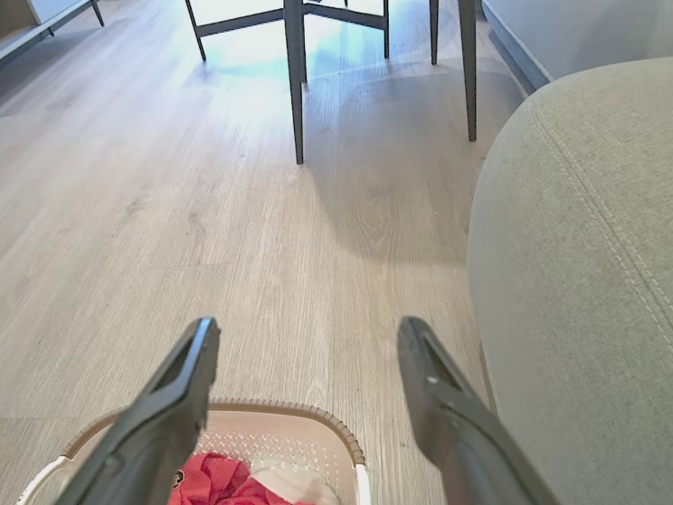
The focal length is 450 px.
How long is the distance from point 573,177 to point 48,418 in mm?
719

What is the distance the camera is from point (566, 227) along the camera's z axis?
325 mm

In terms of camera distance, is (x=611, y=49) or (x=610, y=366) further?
(x=611, y=49)

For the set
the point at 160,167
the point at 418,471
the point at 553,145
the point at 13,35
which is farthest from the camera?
the point at 13,35

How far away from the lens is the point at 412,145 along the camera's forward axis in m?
1.03

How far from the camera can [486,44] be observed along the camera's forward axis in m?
1.41

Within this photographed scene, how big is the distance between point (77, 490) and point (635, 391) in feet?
0.88

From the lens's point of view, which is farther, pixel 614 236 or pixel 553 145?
pixel 553 145

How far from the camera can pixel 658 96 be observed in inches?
13.51

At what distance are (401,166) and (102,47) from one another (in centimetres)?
181.6

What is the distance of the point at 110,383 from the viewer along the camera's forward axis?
64.7cm

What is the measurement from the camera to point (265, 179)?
3.309 feet

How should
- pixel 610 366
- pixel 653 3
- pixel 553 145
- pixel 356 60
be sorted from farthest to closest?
pixel 356 60 → pixel 653 3 → pixel 553 145 → pixel 610 366

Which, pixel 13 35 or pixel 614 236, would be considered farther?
pixel 13 35

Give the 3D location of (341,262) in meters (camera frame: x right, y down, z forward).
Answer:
(0.007, 0.016, 0.778)

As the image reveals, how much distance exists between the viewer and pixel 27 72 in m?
1.93

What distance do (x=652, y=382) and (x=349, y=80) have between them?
126.4 centimetres

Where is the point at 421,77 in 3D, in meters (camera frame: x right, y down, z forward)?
(0.242, -0.502, 1.296)

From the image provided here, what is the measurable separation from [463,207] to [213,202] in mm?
524

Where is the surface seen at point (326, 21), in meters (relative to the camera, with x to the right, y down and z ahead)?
(-0.044, -0.928, 1.784)

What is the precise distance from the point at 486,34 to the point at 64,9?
1.87 meters

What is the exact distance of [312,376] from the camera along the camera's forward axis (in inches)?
24.19

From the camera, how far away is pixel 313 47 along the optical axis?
159.2 cm
